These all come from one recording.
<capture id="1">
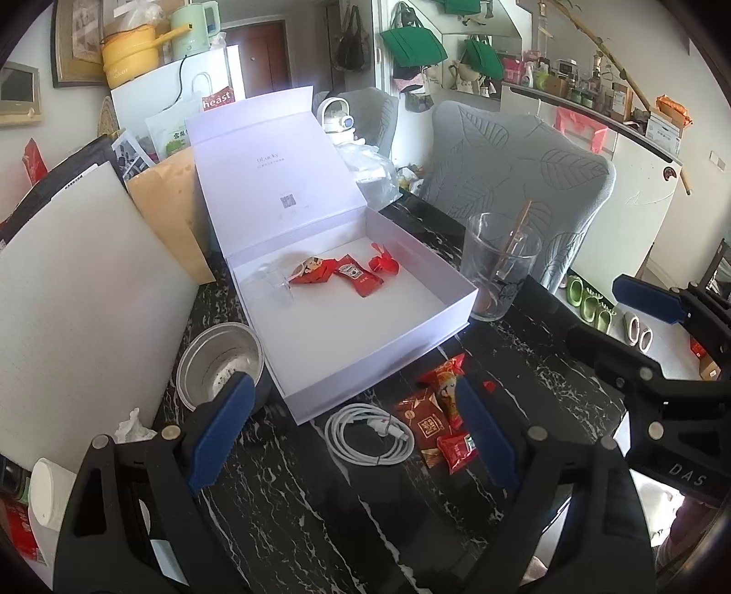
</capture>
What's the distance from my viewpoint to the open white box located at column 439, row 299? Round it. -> The open white box located at column 439, row 299 lies at roughly 14 inches from the camera.
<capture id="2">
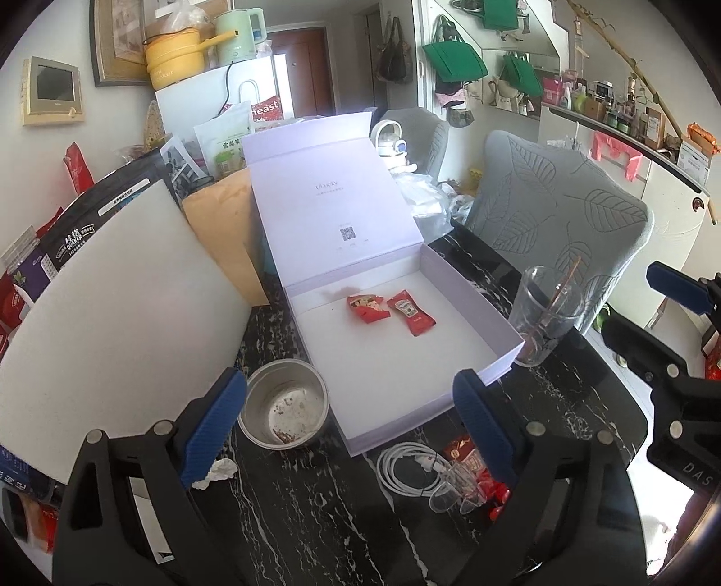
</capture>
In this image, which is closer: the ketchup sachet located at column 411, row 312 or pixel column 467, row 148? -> In the comparison between the ketchup sachet located at column 411, row 312 and pixel column 467, row 148, the closer to the camera is the ketchup sachet located at column 411, row 312.
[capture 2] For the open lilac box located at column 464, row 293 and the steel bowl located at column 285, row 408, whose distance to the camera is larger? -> Seen from the camera, of the open lilac box located at column 464, row 293 and the steel bowl located at column 285, row 408 the further one is the open lilac box.
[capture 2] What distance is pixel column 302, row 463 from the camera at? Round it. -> Seen from the camera, pixel column 302, row 463 lies at a depth of 10 inches.
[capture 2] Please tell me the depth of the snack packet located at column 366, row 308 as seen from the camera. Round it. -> Measured from the camera, the snack packet located at column 366, row 308 is 14 inches away.
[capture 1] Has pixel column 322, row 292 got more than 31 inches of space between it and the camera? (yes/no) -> no
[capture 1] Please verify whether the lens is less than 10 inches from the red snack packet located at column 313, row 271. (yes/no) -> no
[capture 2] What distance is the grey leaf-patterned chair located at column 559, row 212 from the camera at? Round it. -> Seen from the camera, the grey leaf-patterned chair located at column 559, row 212 lies at a depth of 17 inches.
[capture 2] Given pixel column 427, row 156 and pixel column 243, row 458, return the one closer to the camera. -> Comparing pixel column 427, row 156 with pixel column 243, row 458, the nearer to the camera is pixel column 243, row 458.
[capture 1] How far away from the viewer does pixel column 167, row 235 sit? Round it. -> The z-distance from the camera to pixel column 167, row 235 is 13 inches.
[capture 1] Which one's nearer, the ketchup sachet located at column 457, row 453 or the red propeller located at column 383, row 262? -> Comparing the ketchup sachet located at column 457, row 453 with the red propeller located at column 383, row 262, the nearer to the camera is the ketchup sachet.
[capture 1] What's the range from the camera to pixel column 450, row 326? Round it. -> In camera coordinates, pixel column 450, row 326 has a depth of 12 inches.
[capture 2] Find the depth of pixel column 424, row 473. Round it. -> The camera is separated from pixel column 424, row 473 by 9 inches.
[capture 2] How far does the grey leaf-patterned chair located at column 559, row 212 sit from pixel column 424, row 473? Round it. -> A string stretched from pixel column 424, row 473 to the grey leaf-patterned chair located at column 559, row 212 would measure 22 inches.
